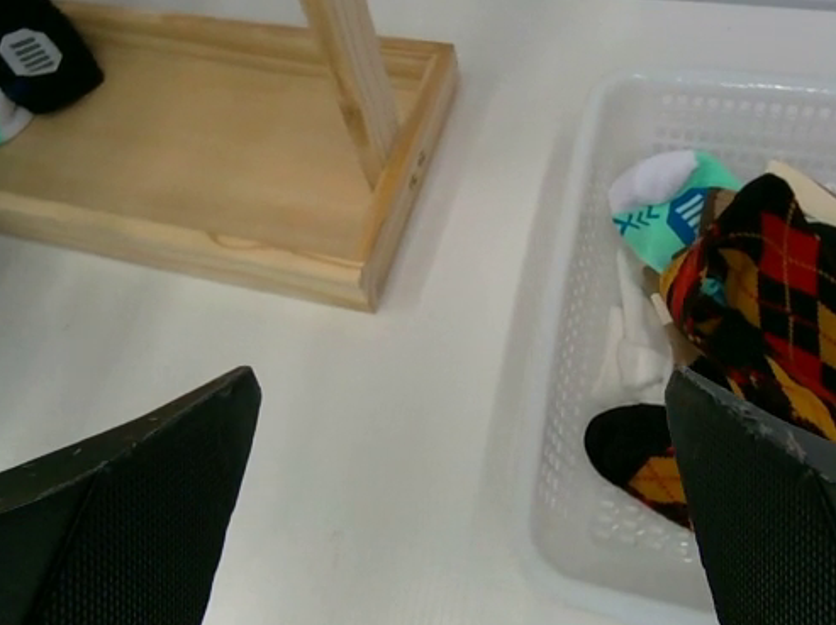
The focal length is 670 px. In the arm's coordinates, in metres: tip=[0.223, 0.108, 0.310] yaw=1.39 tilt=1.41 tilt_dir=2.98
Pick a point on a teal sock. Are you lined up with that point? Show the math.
Teal sock: at (658, 229)
Spot straight below the gripper: (506, 541)
Offset right in the picture ≈ 0.110 m
Offset up in the picture ≈ 0.217 m
Picture right, in the arm's axes = (cos(yaw), sin(yaw)) = (cos(1.39), sin(1.39)) = (0.180, 0.984)
Picture up, in the arm's axes = (-sin(yaw), cos(yaw)) = (-0.984, 0.180)
Move = offset right · picture right + offset up · picture up = 0.110 · (0.180, 0.984) + 0.217 · (-0.984, 0.180) = (-0.194, 0.147) m
Goal = tip + move = (0.223, 0.108) + (-0.194, 0.147) = (0.029, 0.255) m
Distance to move = √((-0.194)² + 0.147²) = 0.243 m
Lined up (within 0.02 m)? 0.243 ≥ 0.02, so no
